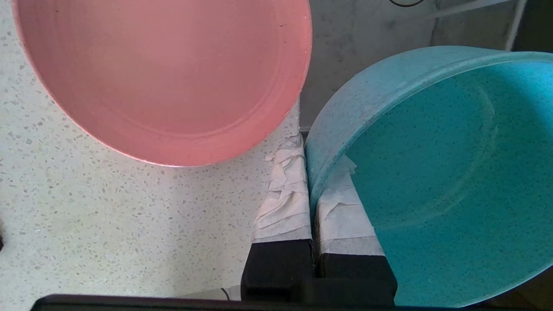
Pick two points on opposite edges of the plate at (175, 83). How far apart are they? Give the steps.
Actual size ≈ 19.3 cm
Endpoints: (41, 83), (304, 83)
Size in the image = 304 − 41 = 263 px
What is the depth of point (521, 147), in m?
0.161
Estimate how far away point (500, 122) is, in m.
0.162
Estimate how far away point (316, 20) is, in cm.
47.3
